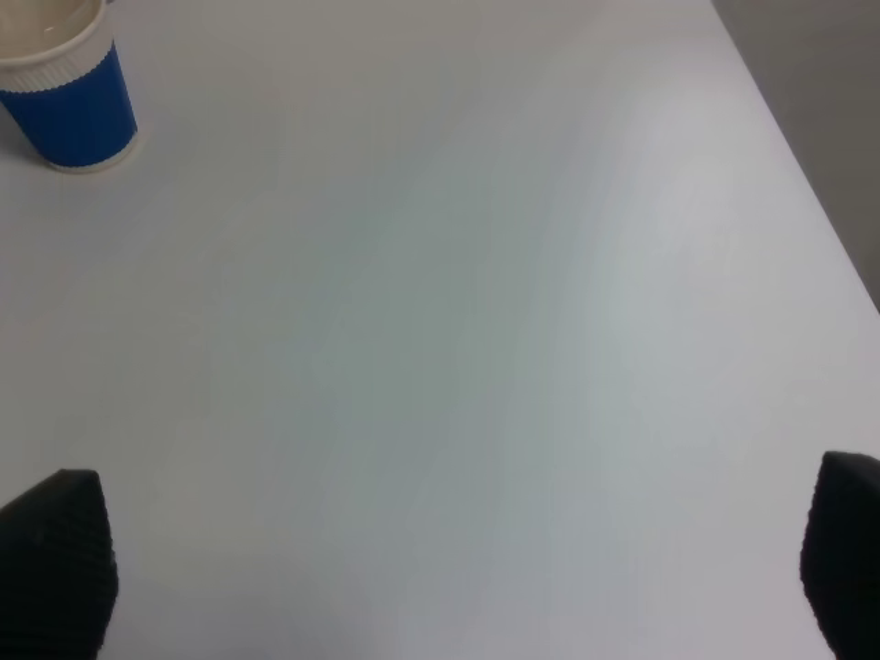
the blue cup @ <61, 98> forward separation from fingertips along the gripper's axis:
34.4 cm
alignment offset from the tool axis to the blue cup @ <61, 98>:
Left by 19.6 cm, up by 2.2 cm
